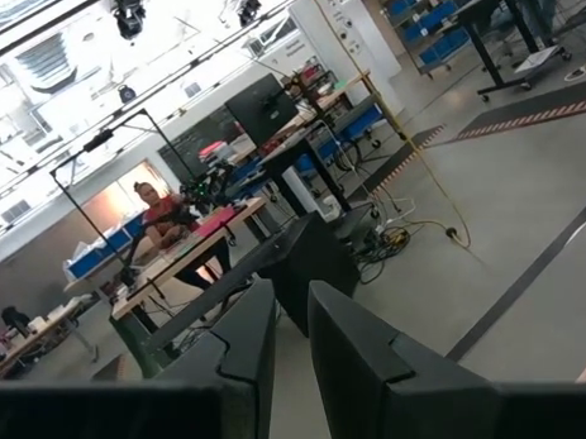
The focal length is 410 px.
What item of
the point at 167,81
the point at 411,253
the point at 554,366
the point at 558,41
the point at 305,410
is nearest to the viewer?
the point at 554,366

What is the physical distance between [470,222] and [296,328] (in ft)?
4.278

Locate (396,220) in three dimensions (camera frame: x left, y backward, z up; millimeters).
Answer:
(-806, -3324, -11)

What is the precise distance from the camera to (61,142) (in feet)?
14.391

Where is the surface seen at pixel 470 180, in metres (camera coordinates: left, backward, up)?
(-1.302, -3.171, 0.290)

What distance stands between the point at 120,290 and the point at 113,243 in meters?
0.722

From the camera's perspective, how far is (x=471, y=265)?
90.62 inches

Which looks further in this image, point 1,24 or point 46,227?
point 46,227

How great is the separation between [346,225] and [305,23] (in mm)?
3179

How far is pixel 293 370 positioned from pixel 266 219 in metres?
1.054

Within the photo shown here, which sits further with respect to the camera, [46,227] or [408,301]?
[46,227]

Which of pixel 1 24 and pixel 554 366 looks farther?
pixel 1 24

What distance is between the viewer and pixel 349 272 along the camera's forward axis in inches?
112.20

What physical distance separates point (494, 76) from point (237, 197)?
291.4 centimetres

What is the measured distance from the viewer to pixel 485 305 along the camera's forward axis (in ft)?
6.507

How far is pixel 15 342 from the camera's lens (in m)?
4.286

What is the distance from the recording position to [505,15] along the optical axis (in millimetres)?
4387

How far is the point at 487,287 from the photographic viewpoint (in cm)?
208.0

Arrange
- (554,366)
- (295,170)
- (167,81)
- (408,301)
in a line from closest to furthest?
1. (554,366)
2. (408,301)
3. (295,170)
4. (167,81)

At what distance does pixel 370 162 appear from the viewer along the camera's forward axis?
16.392ft

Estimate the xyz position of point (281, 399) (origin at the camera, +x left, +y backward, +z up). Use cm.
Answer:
(6.6, -222.1, -98.1)

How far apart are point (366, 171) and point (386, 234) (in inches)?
68.77

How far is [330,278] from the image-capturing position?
8.699 feet
